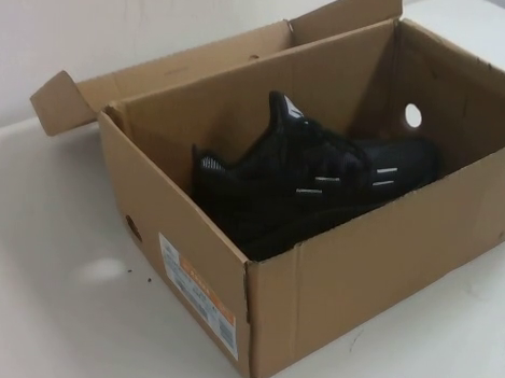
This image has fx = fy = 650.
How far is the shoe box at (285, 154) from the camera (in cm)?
57.0
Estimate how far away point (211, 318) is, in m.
0.47
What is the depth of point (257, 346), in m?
0.44
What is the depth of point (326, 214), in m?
0.55
